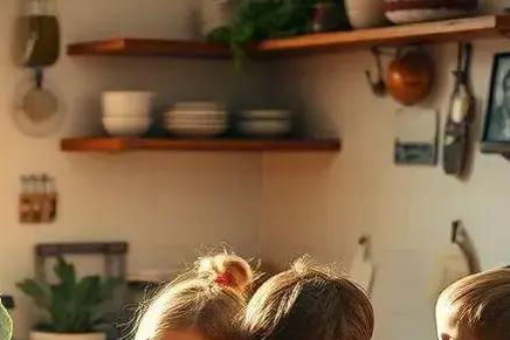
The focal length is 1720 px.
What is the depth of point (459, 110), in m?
4.414
